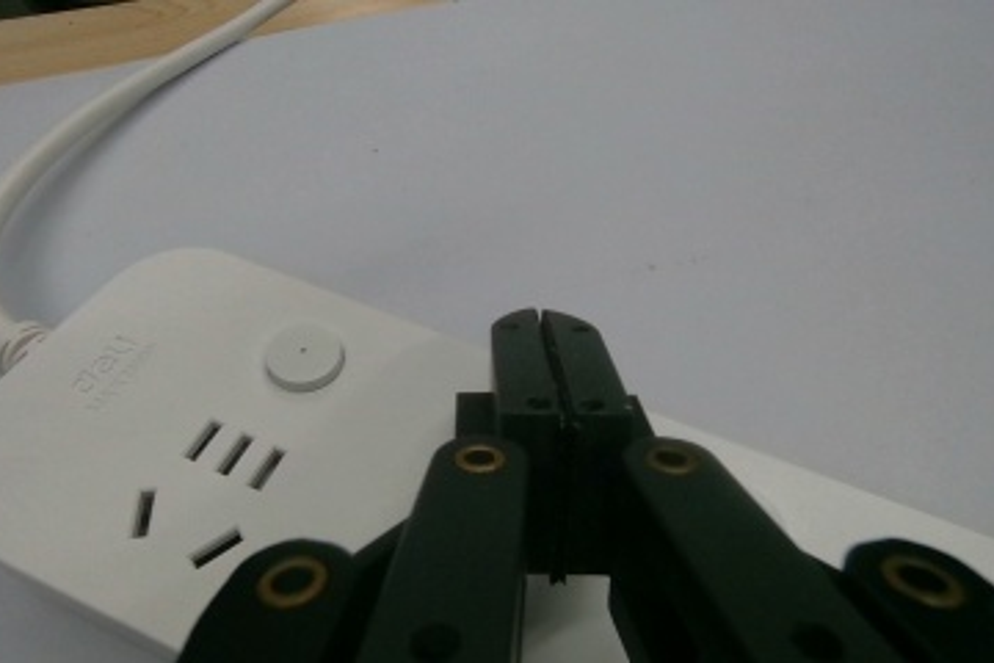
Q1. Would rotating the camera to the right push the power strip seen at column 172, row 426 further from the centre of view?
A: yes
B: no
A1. A

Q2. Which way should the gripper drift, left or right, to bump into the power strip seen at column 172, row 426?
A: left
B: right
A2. A

